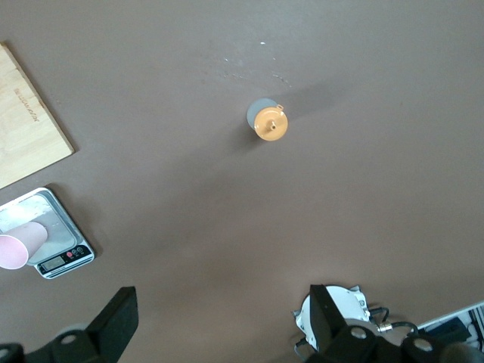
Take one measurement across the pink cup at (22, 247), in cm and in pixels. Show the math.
True span ≈ 6.9 cm
Edges: (14, 228), (28, 259)
Span in pixels = √((28 - 14)² + (259 - 228)²) = 34 px
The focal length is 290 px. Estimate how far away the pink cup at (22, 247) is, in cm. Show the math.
Distance from the camera = focal length × true span / span in pixels = 290 × 6.9 / 34 = 58.9 cm
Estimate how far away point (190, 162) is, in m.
0.64
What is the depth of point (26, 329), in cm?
78.0
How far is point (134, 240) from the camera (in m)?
0.70
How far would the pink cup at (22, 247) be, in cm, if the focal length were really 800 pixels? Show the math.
Distance from the camera = focal length × true span / span in pixels = 800 × 6.9 / 34 = 162.4 cm
